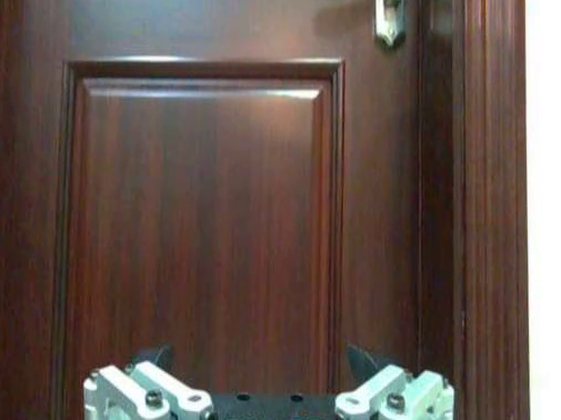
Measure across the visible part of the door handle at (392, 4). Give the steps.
Actual size ≈ 4.2 cm
Edges: (376, 5), (405, 4)
Size in pixels = √((405 - 376)² + (5 - 4)²) = 29 px
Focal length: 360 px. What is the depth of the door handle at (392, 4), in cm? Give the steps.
Depth = focal length × actual size / size in pixels = 360 × 4.2 / 29 = 52.1 cm
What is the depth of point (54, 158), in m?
0.562
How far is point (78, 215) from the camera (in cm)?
56.0
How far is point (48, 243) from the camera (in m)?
0.555
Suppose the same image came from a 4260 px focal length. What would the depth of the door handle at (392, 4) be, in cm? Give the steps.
Depth = focal length × actual size / size in pixels = 4260 × 4.2 / 29 = 617.0 cm
